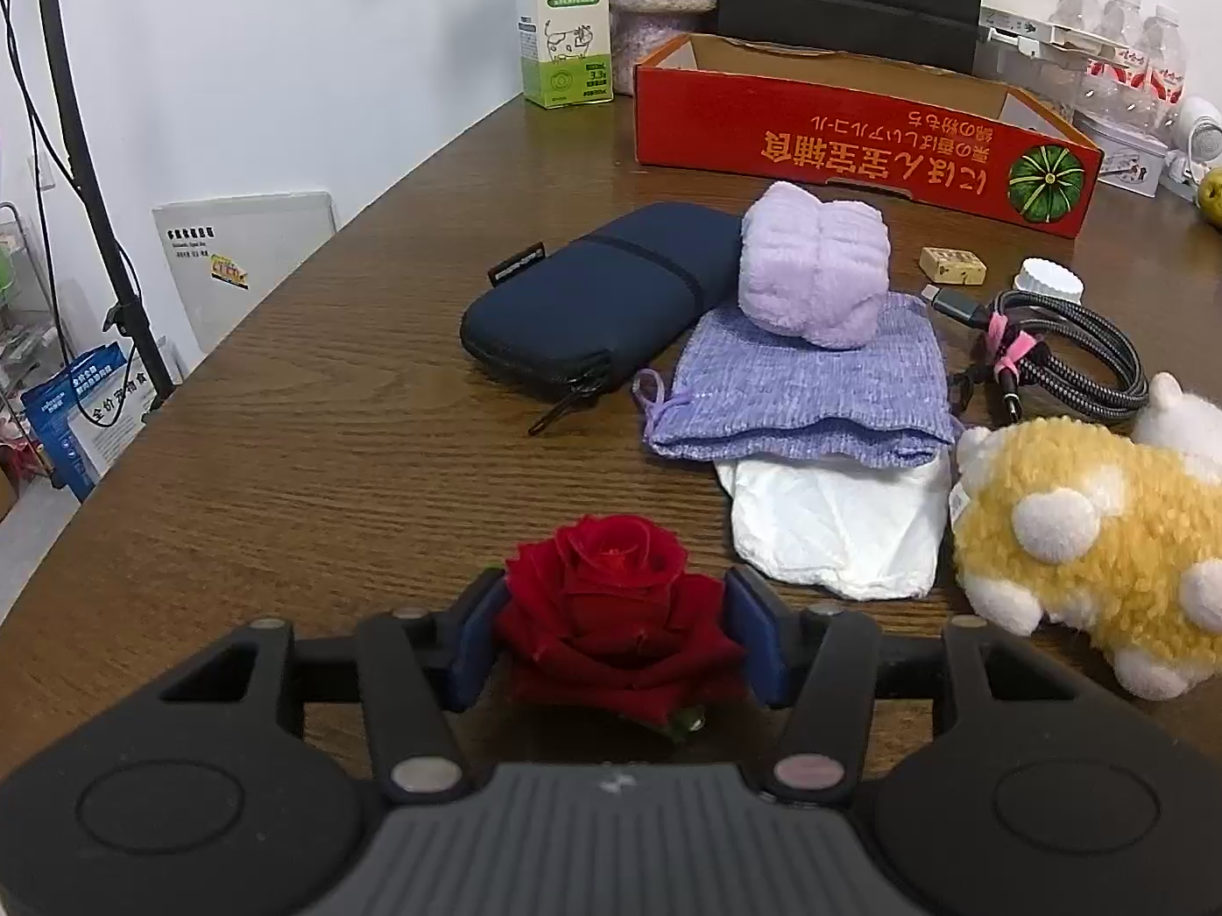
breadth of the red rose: 1.8 inches.
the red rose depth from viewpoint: 4.9 inches.
